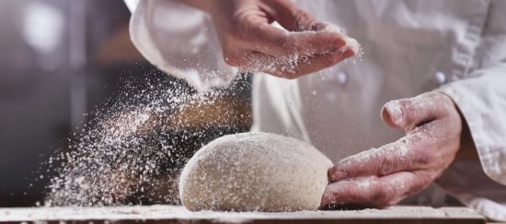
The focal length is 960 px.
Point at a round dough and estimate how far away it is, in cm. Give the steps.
Position in the image: (255, 175)
Edges: (179, 181), (327, 171)
Span in pixels = sqrt((327 - 179)**2 + (181 - 171)**2) = 148 px
Physical span ~ 18.0 cm
Depth = focal length * physical span / span in pixels = 960 * 18.0 / 148 = 116.8 cm
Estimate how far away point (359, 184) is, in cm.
117.7
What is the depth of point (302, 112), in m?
1.547
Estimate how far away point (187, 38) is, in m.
1.513
